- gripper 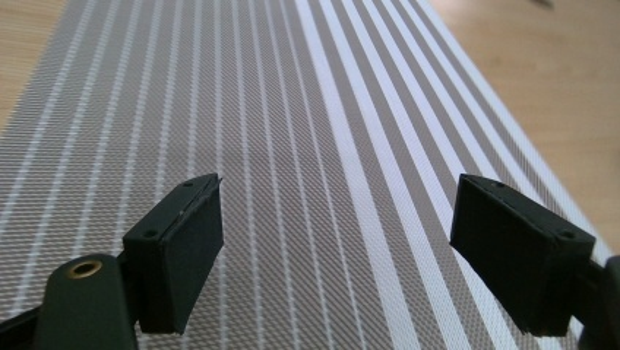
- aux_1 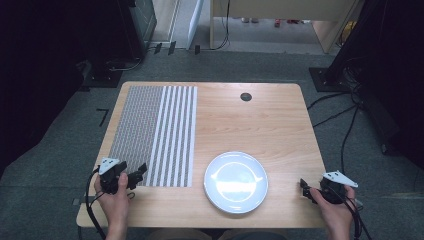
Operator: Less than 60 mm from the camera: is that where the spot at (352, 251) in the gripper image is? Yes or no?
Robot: no
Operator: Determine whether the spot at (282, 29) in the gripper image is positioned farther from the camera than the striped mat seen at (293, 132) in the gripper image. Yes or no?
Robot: yes
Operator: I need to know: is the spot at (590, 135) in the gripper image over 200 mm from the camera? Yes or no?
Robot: yes
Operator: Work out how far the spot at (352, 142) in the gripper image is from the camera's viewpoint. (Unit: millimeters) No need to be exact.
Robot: 181
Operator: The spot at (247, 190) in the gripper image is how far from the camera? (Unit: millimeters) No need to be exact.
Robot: 147
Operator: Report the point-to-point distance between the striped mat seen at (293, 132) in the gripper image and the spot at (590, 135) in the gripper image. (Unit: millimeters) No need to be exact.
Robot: 245
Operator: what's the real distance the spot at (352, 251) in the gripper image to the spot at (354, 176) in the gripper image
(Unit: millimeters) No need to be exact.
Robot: 42
